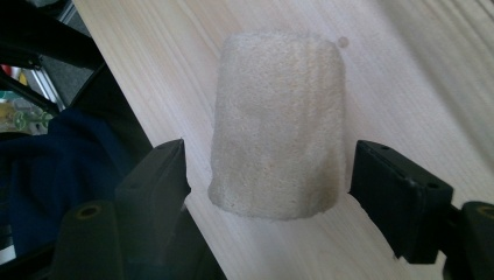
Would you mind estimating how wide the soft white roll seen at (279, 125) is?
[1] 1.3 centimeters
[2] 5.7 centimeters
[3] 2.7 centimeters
2

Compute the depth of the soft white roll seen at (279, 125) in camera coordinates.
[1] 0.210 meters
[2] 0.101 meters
2

